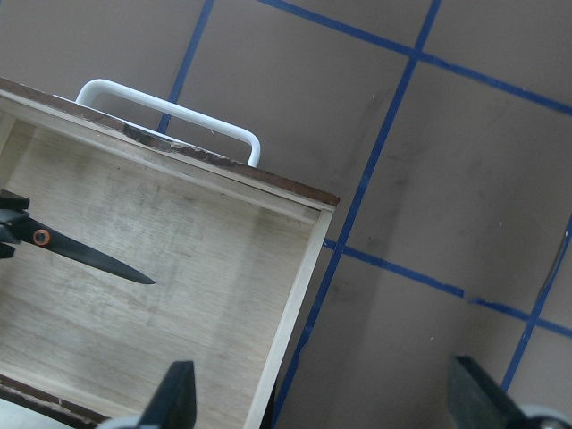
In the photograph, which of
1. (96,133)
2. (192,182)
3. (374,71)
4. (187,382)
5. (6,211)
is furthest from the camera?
(374,71)

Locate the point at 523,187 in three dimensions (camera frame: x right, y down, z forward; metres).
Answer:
(0.266, -0.033, 0.468)

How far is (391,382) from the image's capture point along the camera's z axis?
0.49 meters

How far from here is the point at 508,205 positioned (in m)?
0.47

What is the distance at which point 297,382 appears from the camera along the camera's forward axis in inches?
19.37

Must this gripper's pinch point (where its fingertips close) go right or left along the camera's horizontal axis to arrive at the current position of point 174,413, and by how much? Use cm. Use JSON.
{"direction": "left", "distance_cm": 4.5}

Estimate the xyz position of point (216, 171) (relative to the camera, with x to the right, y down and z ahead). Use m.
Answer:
(-0.058, -0.037, 0.342)

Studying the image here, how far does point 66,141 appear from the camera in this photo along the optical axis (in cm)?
38.8

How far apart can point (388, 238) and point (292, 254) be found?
0.481 feet

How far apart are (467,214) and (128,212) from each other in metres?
0.36

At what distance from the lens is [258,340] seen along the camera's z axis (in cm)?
37.3

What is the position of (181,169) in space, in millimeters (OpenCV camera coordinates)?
(-89, -40, 352)

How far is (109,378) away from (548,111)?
1.736ft

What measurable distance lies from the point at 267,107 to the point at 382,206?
0.568 feet

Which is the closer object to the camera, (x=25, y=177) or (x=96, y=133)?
(x=96, y=133)

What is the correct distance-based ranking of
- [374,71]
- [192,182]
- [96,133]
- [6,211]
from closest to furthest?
[6,211] < [96,133] < [192,182] < [374,71]

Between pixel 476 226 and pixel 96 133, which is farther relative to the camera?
pixel 476 226

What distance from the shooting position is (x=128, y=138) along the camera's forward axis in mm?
336

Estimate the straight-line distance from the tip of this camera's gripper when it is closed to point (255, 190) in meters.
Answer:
0.21

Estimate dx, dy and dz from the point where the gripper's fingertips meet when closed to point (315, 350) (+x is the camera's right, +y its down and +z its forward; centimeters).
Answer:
(2.1, 10.1, 32.9)

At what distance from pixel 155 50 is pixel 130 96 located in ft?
0.49

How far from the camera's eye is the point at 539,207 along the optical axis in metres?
0.47

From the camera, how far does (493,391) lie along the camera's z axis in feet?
0.39

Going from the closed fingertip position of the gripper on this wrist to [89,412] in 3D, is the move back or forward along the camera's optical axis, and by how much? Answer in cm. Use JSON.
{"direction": "forward", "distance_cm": 13.5}

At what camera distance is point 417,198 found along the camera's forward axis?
474mm

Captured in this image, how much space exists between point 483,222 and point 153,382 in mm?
385

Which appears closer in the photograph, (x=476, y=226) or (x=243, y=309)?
(x=243, y=309)
